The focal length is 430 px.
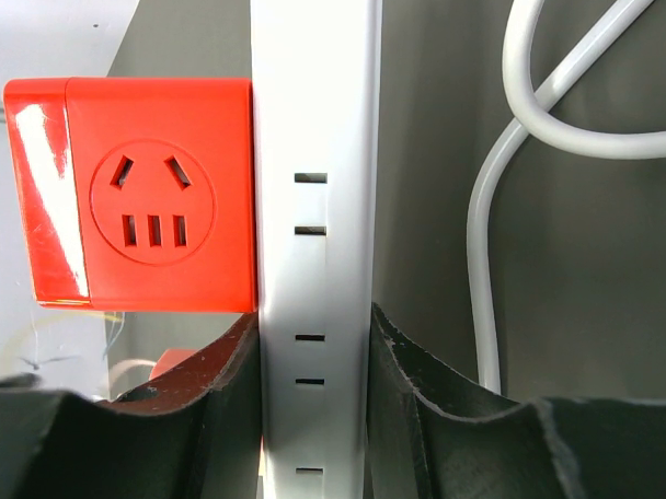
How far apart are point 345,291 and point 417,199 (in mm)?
84

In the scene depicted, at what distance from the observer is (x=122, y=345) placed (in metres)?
0.69

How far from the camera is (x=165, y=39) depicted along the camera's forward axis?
446mm

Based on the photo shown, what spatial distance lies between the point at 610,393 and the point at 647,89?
0.282ft

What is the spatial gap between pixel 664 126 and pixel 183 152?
12.4 cm

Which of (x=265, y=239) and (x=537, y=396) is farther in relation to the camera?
(x=537, y=396)

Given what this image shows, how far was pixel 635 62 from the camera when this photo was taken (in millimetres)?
118

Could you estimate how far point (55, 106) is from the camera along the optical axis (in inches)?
3.89

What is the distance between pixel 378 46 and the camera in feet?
0.33

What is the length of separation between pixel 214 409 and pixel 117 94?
76 millimetres

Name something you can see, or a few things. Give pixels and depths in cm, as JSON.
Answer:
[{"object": "red plug", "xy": [153, 207], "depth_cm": 10.5}, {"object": "white strip", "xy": [311, 119], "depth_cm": 10.0}]

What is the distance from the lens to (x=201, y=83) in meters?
0.10

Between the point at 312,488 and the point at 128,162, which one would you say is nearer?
the point at 128,162

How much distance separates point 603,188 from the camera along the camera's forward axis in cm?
12.5

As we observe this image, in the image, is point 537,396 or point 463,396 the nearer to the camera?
point 463,396

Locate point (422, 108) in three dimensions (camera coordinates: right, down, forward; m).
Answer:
(0.037, -0.058, 0.178)

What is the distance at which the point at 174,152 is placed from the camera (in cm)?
10.2

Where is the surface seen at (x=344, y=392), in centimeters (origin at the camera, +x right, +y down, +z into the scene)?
(0.3, 3.9, 11.7)
